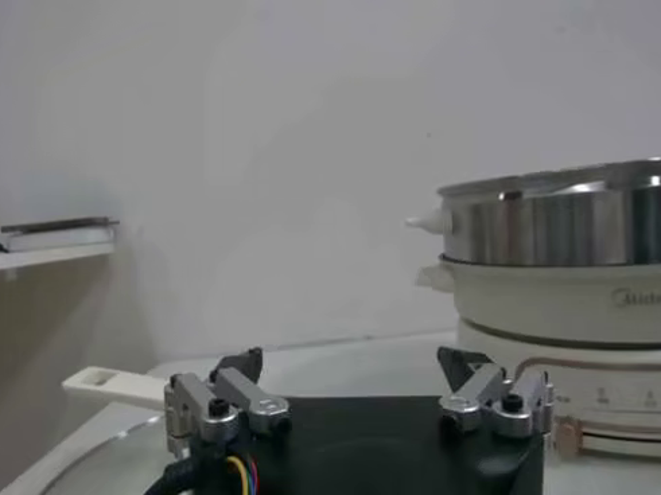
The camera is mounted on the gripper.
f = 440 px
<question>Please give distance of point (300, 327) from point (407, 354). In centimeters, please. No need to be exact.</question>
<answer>~19 cm</answer>
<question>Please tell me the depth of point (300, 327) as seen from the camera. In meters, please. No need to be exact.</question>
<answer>~0.76 m</answer>
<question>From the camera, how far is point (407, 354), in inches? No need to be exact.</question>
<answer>~26 in</answer>
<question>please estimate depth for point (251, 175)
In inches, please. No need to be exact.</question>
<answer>~29 in</answer>
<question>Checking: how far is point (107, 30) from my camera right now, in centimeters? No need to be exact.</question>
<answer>~73 cm</answer>
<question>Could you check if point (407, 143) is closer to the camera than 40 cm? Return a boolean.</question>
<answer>False</answer>
